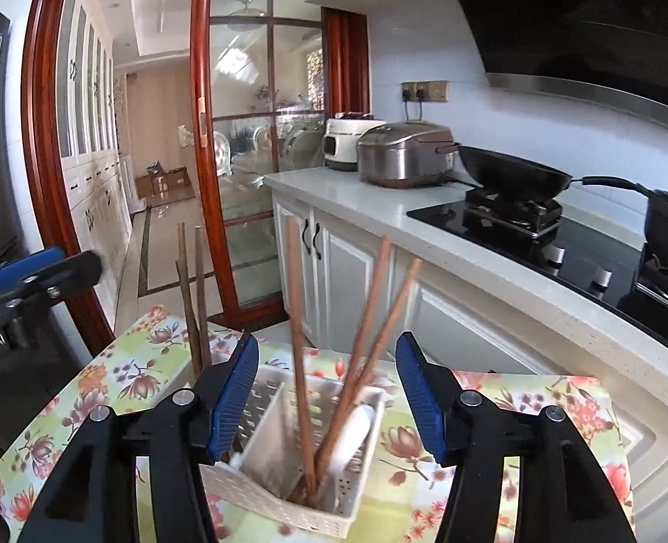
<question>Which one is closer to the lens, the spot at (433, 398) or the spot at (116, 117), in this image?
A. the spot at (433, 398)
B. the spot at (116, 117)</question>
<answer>A. the spot at (433, 398)</answer>
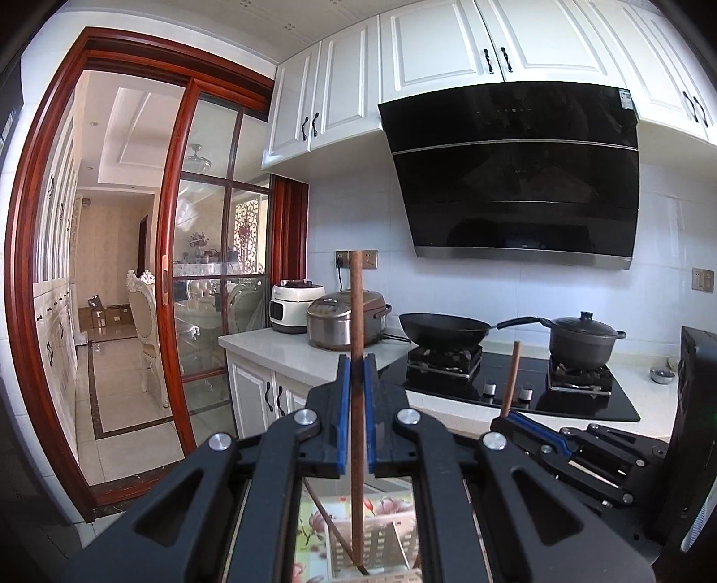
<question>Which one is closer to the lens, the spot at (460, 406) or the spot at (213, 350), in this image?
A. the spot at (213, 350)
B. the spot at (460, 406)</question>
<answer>B. the spot at (460, 406)</answer>
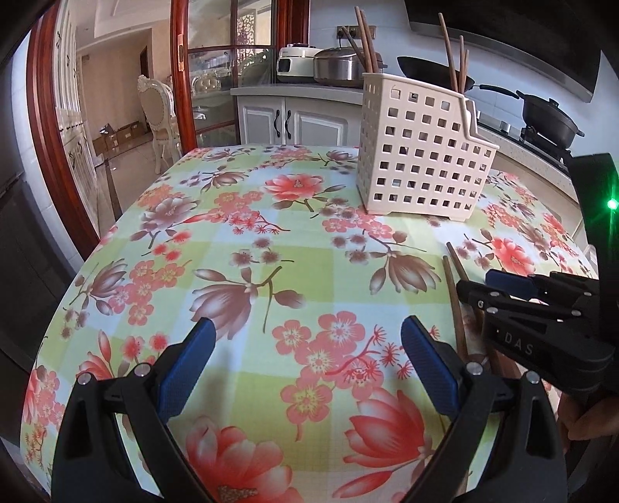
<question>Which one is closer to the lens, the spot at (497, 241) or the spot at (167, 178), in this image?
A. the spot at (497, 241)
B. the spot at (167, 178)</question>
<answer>A. the spot at (497, 241)</answer>
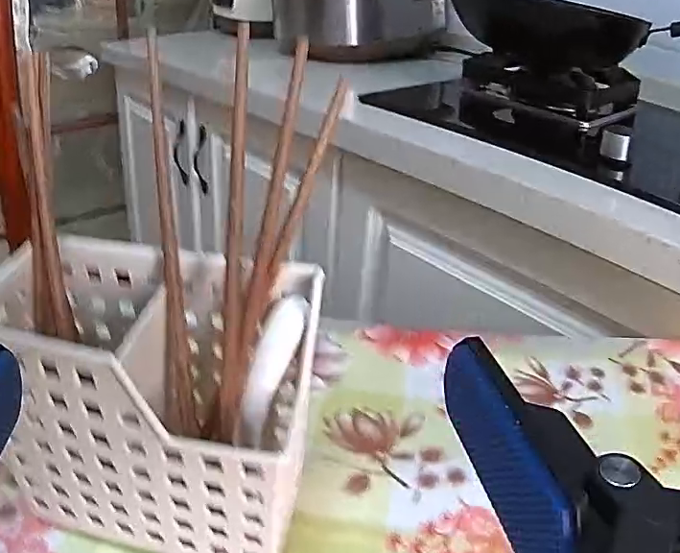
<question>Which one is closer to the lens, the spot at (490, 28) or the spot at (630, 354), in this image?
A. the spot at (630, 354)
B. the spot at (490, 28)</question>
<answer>A. the spot at (630, 354)</answer>
